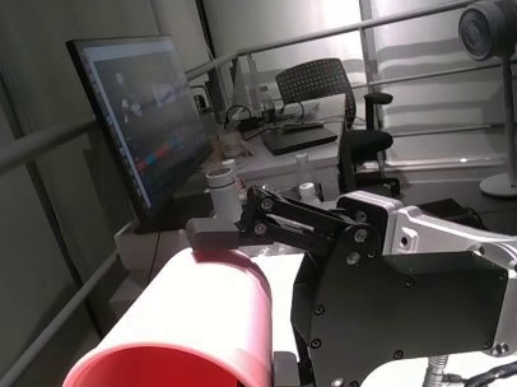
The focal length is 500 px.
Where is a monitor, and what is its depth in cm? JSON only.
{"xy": [133, 77], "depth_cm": 113.5}
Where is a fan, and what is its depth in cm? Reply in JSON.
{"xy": [492, 22], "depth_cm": 227.6}
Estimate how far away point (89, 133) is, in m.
1.31
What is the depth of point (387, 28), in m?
2.83
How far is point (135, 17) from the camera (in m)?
2.16
